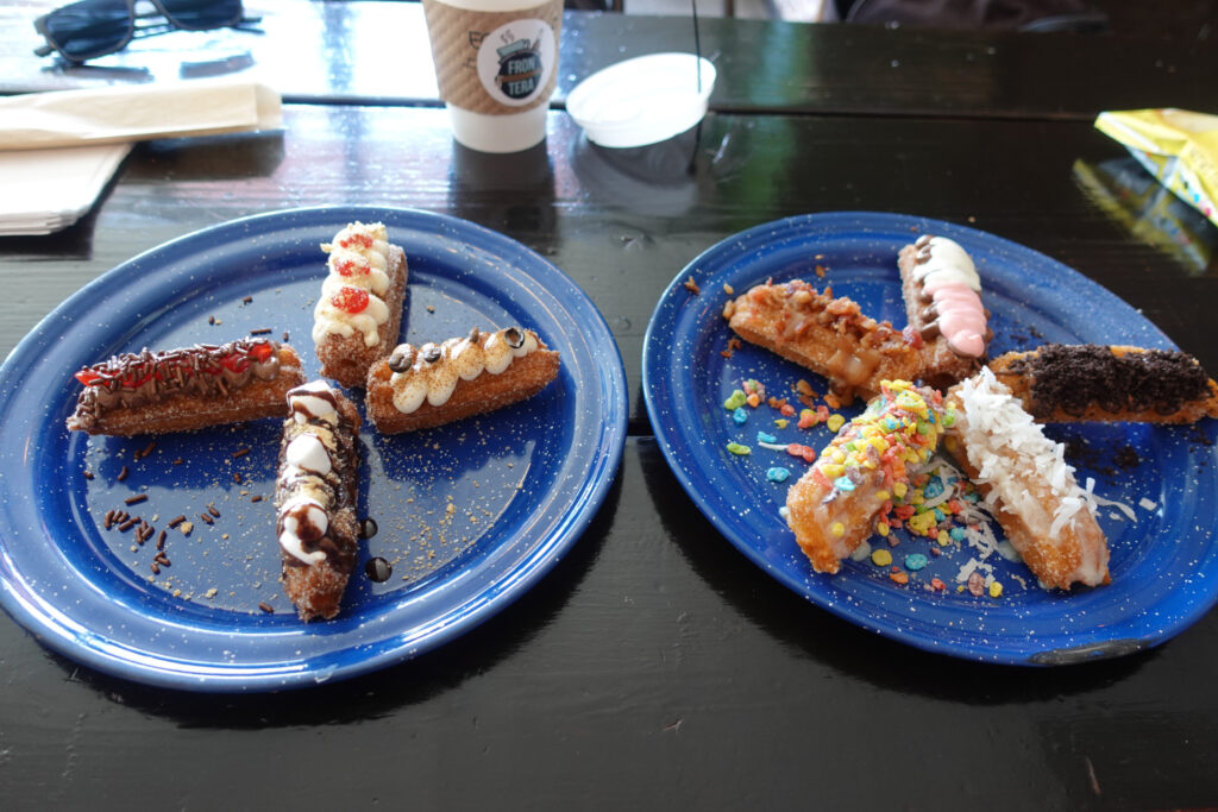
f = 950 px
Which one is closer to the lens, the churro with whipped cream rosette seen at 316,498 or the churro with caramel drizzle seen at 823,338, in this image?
the churro with whipped cream rosette
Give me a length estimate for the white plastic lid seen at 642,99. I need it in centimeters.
~9.1 centimeters
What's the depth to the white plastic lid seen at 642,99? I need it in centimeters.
~59.1 centimeters
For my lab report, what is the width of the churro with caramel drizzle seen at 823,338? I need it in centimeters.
~3.7 centimeters
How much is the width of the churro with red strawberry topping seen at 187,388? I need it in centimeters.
~3.3 centimeters
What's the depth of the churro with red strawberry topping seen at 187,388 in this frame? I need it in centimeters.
~38.9 centimeters
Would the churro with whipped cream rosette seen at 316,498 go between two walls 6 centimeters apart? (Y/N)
Y
